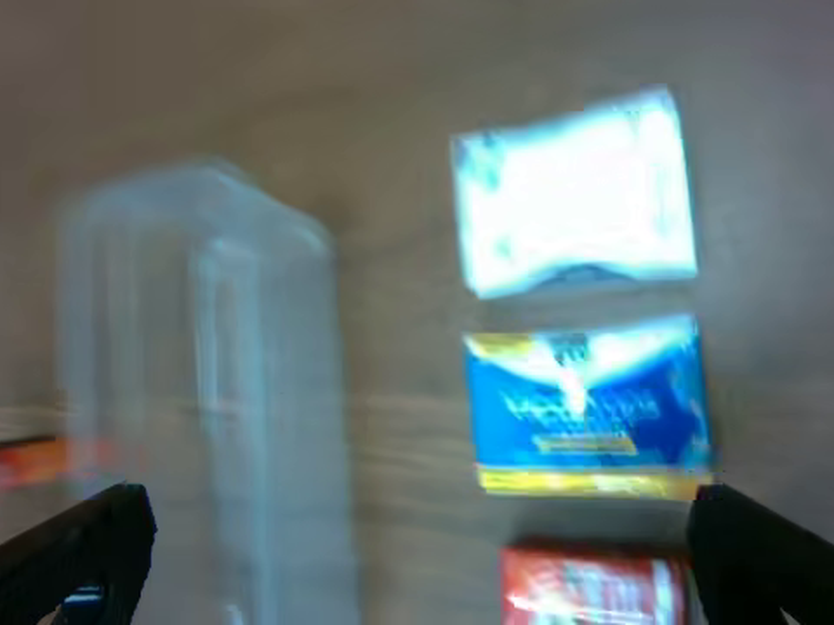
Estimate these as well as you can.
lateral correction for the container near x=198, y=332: Left
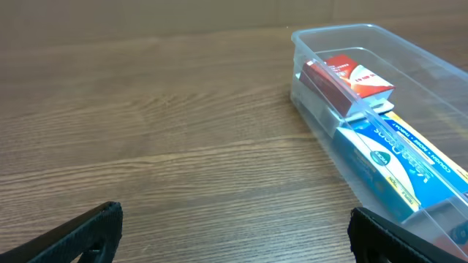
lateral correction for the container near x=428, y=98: Right
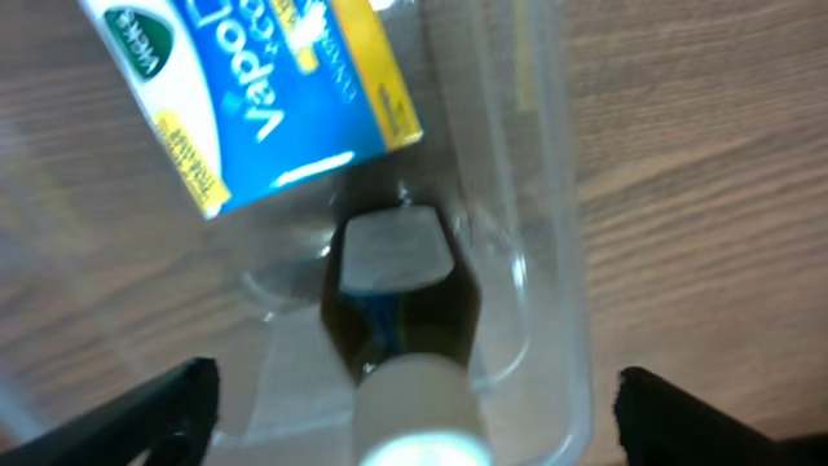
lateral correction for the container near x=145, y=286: Left
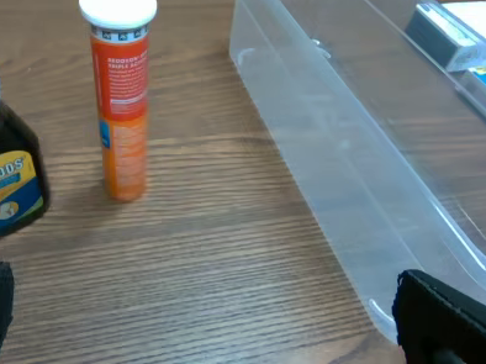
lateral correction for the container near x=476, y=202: Right
